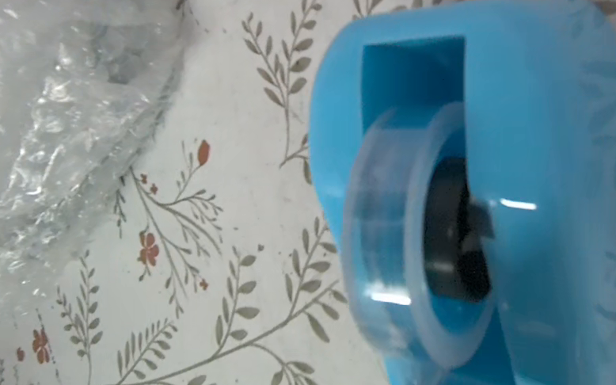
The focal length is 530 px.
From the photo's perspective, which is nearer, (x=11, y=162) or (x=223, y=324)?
(x=11, y=162)

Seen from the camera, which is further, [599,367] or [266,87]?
[266,87]

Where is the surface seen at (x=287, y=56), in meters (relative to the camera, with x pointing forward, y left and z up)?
(0.164, 0.005, 0.039)

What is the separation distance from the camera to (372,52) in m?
0.10

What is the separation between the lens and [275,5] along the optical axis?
0.17 meters

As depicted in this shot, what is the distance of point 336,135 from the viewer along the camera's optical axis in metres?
0.10

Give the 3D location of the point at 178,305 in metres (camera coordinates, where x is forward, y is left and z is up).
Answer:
(0.221, 0.046, -0.038)

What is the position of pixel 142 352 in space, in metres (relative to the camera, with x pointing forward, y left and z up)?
(0.242, 0.063, -0.058)

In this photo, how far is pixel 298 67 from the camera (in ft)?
0.53

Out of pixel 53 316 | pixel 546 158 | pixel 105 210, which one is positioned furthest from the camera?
pixel 53 316

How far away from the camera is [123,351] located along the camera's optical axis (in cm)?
25.1

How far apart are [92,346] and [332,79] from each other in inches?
8.24

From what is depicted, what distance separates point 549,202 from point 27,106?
0.498ft

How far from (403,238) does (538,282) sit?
0.94 inches

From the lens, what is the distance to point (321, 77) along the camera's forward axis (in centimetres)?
10.2

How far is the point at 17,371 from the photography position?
1.055 feet

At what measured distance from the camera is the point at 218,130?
0.19 meters

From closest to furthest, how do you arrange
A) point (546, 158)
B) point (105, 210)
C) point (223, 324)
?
point (546, 158), point (223, 324), point (105, 210)

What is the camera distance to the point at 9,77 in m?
0.16

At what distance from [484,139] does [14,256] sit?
19.3 cm

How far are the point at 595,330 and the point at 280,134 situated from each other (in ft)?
0.36

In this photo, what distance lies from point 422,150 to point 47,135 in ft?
0.44
